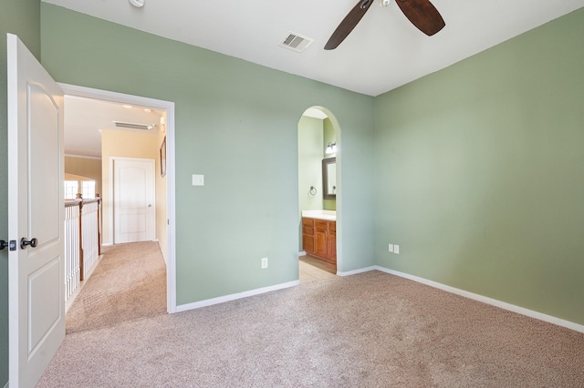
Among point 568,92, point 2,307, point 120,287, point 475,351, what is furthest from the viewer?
point 120,287

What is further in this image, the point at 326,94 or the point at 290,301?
the point at 326,94

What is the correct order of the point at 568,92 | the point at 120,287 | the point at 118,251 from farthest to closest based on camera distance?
1. the point at 118,251
2. the point at 120,287
3. the point at 568,92

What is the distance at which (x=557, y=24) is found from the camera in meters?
2.25

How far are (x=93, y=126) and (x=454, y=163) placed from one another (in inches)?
281

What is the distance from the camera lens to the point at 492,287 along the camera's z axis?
2686 millimetres

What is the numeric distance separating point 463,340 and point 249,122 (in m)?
2.89

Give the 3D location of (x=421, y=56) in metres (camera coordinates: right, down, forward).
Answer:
(1.46, -1.55, 2.86)

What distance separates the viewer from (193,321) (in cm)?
234

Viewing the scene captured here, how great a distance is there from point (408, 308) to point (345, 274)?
1129mm

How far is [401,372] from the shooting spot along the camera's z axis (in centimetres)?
166

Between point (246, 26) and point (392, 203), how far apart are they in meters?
2.91

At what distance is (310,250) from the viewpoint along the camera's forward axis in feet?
15.1

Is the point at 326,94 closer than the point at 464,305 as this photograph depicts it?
No

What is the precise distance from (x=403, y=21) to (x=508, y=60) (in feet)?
4.07

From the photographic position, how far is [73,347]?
1.95m

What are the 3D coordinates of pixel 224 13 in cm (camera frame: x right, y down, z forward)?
(-58, -156, 217)

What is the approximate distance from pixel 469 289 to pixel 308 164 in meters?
3.19

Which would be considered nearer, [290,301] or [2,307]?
[2,307]

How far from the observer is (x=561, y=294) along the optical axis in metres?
2.24

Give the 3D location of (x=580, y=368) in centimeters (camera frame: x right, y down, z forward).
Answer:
(193, 117, 169)

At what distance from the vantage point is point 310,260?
447 cm

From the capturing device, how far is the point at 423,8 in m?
1.71
